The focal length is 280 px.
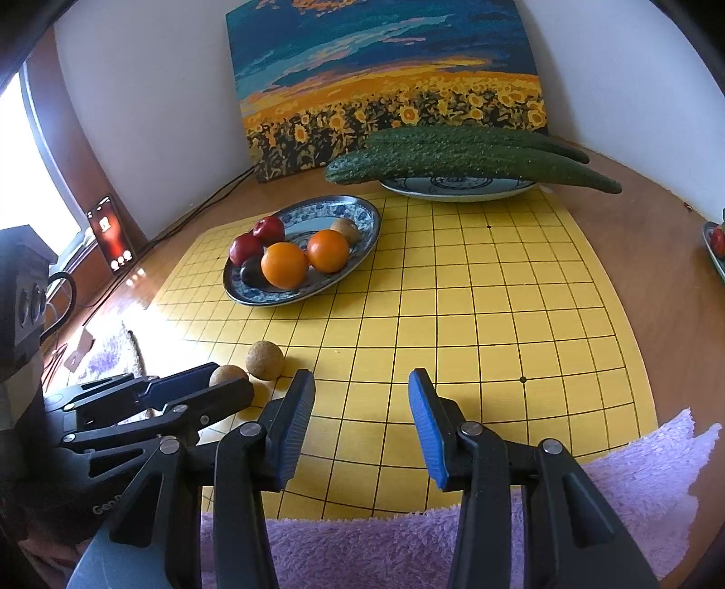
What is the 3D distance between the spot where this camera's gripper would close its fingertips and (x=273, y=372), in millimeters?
60

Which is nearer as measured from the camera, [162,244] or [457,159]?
[457,159]

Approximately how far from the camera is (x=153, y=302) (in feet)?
0.901

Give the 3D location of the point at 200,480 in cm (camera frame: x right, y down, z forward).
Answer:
(-4.8, 5.2, 5.9)

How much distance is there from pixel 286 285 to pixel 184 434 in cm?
12.8

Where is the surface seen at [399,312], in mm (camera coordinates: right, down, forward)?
(23, 5, 174)

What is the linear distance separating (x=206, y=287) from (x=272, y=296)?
105mm

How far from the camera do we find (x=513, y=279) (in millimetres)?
167

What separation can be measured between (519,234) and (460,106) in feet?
0.851

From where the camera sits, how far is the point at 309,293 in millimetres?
183

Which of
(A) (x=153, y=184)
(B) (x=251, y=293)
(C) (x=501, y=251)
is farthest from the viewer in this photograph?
(A) (x=153, y=184)

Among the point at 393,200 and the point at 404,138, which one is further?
the point at 404,138

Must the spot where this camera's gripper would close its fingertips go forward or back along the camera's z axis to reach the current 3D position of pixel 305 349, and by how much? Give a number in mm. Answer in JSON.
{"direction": "forward", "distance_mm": 45}

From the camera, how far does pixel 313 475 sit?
119mm

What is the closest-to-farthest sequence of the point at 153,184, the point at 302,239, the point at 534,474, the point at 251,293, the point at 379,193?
the point at 534,474 < the point at 251,293 < the point at 302,239 < the point at 379,193 < the point at 153,184

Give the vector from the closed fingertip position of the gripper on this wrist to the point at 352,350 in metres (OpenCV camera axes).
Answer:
(-0.007, -0.009, 0.035)

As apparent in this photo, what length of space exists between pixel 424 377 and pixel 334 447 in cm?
6.2

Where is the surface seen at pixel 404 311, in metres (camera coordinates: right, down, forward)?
(0.026, 0.004, 0.175)

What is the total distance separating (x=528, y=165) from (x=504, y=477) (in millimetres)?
222

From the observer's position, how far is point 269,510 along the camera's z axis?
10.8cm

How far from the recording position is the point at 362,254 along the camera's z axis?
0.198 m

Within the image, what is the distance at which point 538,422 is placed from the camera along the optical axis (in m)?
0.107

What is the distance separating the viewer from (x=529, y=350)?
0.438 feet

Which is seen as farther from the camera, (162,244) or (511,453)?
(162,244)

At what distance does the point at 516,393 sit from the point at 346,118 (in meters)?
0.416

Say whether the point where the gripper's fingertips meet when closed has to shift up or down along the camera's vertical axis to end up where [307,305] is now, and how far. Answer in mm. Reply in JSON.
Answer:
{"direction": "up", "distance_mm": 35}

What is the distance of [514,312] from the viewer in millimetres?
152
